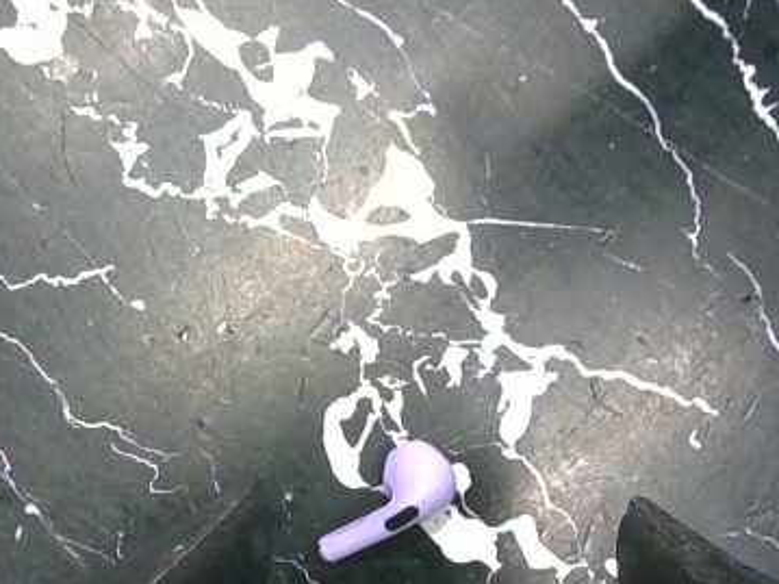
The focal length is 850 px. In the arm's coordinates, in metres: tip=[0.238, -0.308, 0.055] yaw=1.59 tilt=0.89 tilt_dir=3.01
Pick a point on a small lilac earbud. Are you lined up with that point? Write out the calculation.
Small lilac earbud: pixel (419, 480)
Going straight down, the gripper lands at: (418, 492)
Offset right in the picture: about 0.000 m
Offset up in the picture: about 0.002 m
Picture right, in the arm's axes = (cos(yaw), sin(yaw)) = (cos(1.59), sin(1.59)) = (-0.019, 1.000)
Picture up, in the arm's axes = (-sin(yaw), cos(yaw)) = (-1.000, -0.019)
Move = offset right * picture right + offset up * picture up = 0.000 * (-0.019, 1.000) + 0.002 * (-1.000, -0.019) = (-0.002, 0.000) m
New position = tip + move = (0.238, -0.308) + (-0.002, 0.000) = (0.236, -0.308) m
Length of the move = sqrt((-0.002)^2 + 0.000^2) = 0.002 m
Lined up (within 0.02 m)? 0.002 < 0.02, so yes
